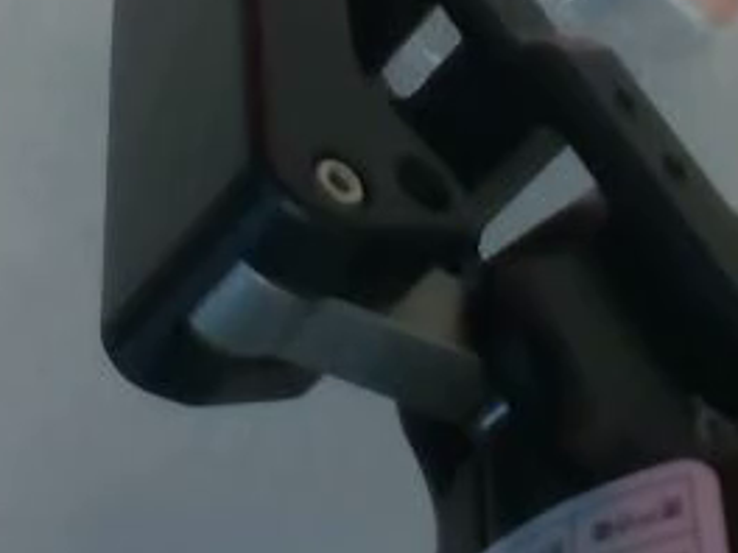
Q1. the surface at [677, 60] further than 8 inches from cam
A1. yes

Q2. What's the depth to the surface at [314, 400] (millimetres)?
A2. roughly 433 millimetres

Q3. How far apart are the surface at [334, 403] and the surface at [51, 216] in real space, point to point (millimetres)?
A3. roughly 88 millimetres

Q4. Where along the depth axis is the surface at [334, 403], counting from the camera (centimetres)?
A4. roughly 43.3 centimetres

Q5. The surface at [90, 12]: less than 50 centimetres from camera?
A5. yes

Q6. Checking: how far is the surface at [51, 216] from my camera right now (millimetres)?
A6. roughly 395 millimetres

